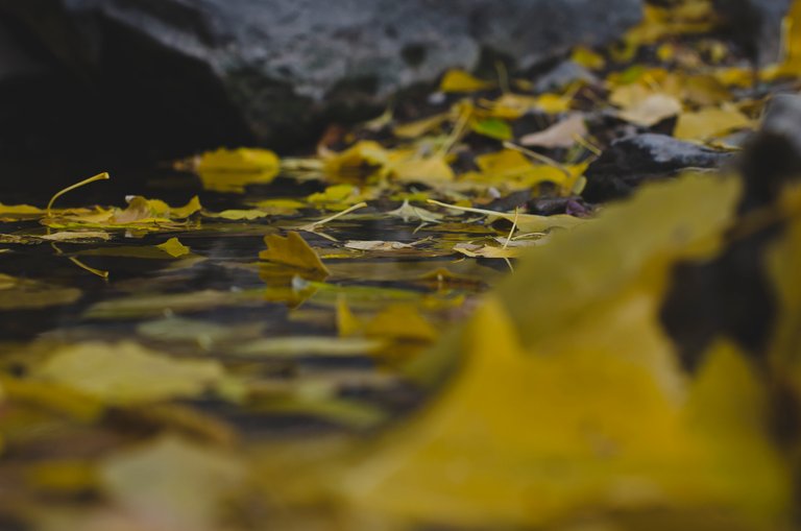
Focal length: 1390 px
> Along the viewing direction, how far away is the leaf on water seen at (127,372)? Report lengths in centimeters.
55.1 centimeters
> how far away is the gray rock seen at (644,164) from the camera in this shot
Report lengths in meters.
1.050 meters
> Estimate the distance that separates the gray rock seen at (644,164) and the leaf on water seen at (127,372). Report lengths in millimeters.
591 millimeters
